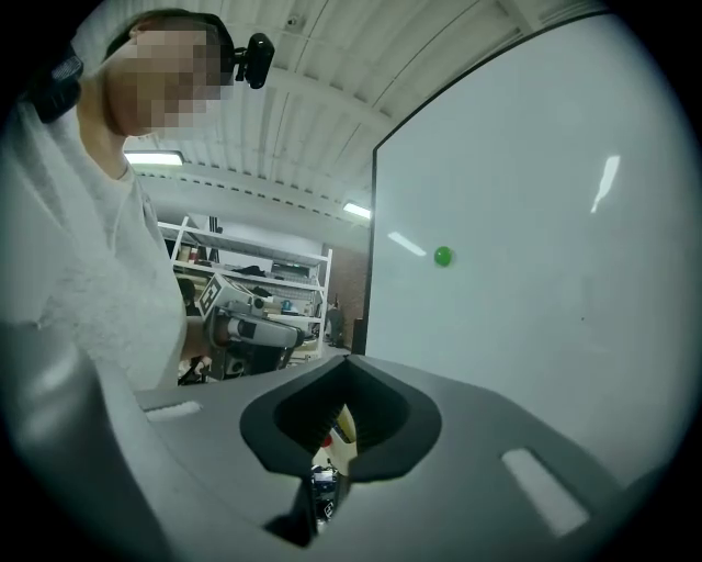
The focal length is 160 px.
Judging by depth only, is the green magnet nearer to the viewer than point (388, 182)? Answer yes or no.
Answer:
Yes.
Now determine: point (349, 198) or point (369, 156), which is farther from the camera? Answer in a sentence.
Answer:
That would be point (349, 198).
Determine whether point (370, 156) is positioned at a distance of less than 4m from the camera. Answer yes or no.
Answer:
Yes.
